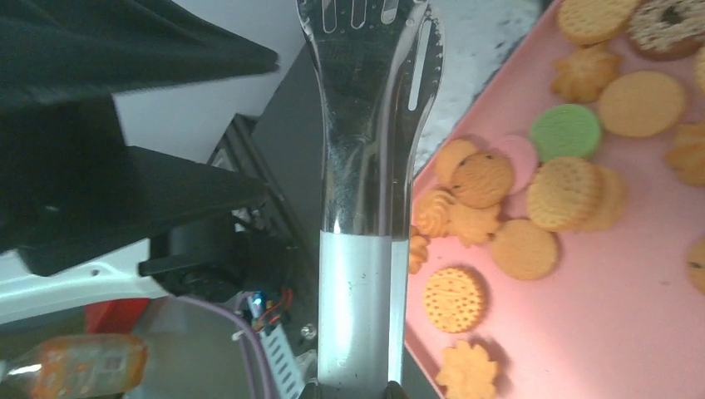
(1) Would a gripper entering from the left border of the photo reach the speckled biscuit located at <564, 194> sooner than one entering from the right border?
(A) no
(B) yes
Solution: (A)
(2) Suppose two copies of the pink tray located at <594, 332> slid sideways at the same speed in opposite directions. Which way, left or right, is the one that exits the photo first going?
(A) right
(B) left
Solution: (A)
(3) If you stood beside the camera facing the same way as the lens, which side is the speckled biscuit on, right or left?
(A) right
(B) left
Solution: (A)
